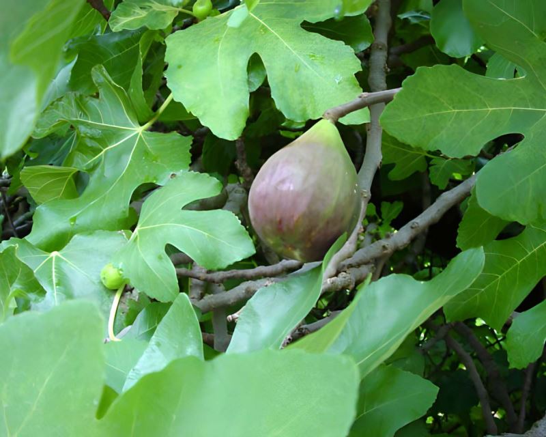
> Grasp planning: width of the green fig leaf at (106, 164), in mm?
102
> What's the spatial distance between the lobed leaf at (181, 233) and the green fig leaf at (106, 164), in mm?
112
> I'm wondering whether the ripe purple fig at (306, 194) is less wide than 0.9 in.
no
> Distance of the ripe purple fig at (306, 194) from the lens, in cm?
44.1
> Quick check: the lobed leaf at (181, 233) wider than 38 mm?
yes
